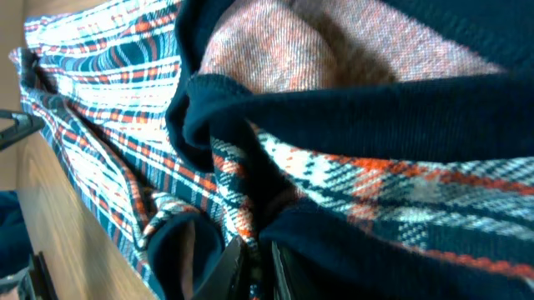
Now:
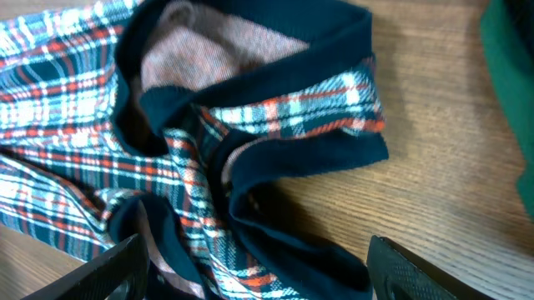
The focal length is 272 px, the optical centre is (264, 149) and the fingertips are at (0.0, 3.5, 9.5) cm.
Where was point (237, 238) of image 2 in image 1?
out of view
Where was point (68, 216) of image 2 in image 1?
[123, 212]
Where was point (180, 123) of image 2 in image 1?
[237, 140]
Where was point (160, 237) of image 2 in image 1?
[201, 272]
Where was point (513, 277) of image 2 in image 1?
out of view
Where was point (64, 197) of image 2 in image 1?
[124, 191]
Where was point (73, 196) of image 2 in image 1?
[130, 193]
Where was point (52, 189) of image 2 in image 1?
[116, 179]
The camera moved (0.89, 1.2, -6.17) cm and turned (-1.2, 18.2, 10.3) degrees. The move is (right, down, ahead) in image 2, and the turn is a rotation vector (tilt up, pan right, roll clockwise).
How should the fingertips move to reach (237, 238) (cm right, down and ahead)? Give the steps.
Same point in image 1: out of view, so can't triangulate
Estimated depth ≈ 15.8 cm
Right of the camera = (x − centre x) × depth / focal length = (237 − 264) × 15.8 / 272 = -1.6 cm
Down from the camera = (y − centre y) × depth / focal length = (238 − 149) × 15.8 / 272 = 5.2 cm
From the fingertips = (right, down, depth) − fingertips = (-1.6, 5.2, 15.8) − (0.0, 3.5, 9.5) = (-1.6, 1.7, 6.3) cm
Would closing now pinch that exact spot? no
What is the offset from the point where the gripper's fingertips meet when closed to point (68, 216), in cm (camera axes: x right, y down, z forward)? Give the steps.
Same point in image 1: (123, 212)
Lens distortion: small
Without the rotation = (123, 212) rotated by (1.2, -18.2, -10.3) degrees = (7, 261)
Disparity in x = 7 − 68 = -61 px
Pixels from centre = 7 − 264 = -257 px
Depth = (focal length × move right − pixels from centre × move ahead) / disparity = (272 × 0.89 − (-257) × (-6.17)) / (-61) = (242.08 − 1585.69) / (-61) = -1343.61 / (-61) = 22.0 cm
Right of the camera ≈ -16.1 cm
Down from the camera ≈ 5.5 cm
From the fingertips = (right, down, depth) − fingertips = (-16.1, 5.5, 22.0) − (0.0, 3.5, 9.5) = (-16.1, 2.0, 12.5) cm
Would closing now pinch that exact spot? no
